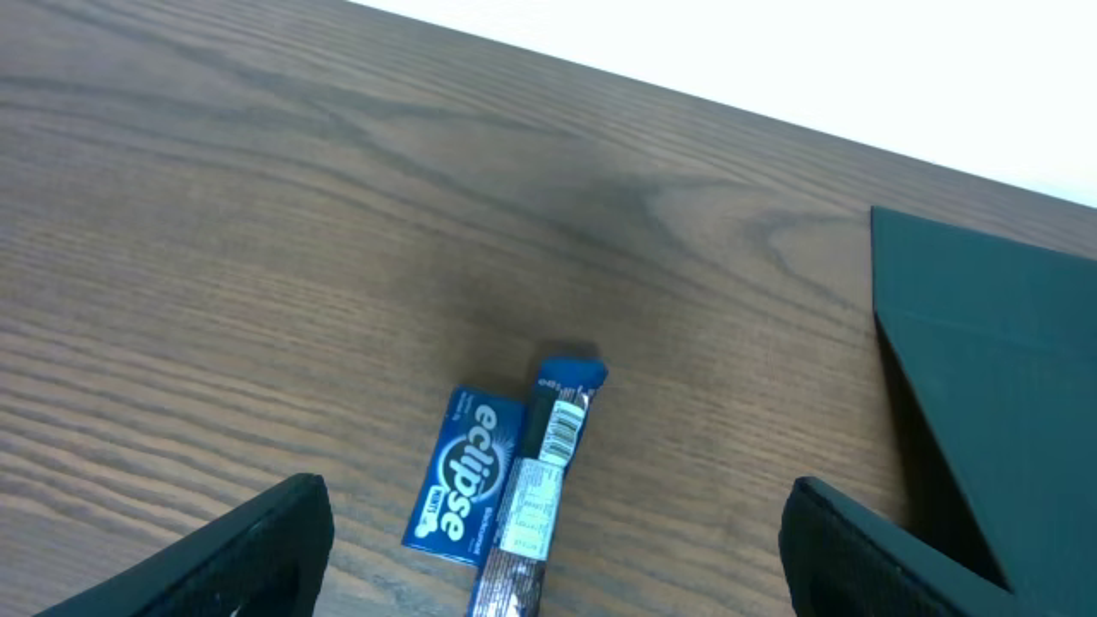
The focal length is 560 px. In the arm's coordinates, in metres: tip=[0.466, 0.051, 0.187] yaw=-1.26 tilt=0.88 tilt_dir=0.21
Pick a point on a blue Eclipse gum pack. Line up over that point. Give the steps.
Blue Eclipse gum pack: at (451, 523)
Going straight down, the gripper lands at: (500, 535)
Error right in the picture ≈ -0.022 m
Error up in the picture ≈ 0.004 m
Picture right, in the arm's axes = (cos(yaw), sin(yaw)) = (cos(-1.26), sin(-1.26)) = (0.306, -0.952)
Picture up, in the arm's axes = (-sin(yaw), cos(yaw)) = (0.952, 0.306)
Move = error right * picture right + error up * picture up = -0.022 * (0.306, -0.952) + 0.004 * (0.952, 0.306) = (-0.003, 0.022) m
Goal = tip + move = (0.466, 0.051) + (-0.003, 0.022) = (0.463, 0.073) m
Distance to move = sqrt((-0.003)^2 + 0.022^2) = 0.022 m
Lined up before the move (within 0.02 m)? 0.022 >= 0.02, so no
